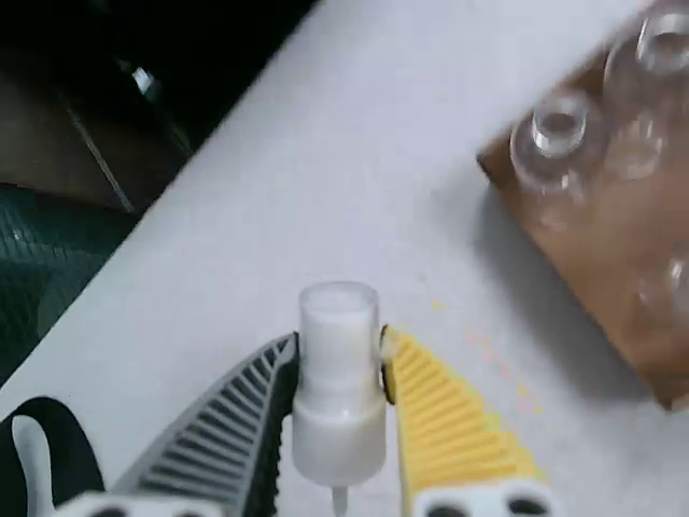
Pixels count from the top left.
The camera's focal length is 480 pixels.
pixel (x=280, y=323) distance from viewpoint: 14 inches
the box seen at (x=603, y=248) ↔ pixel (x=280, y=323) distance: 9 inches
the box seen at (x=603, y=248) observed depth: 11 inches
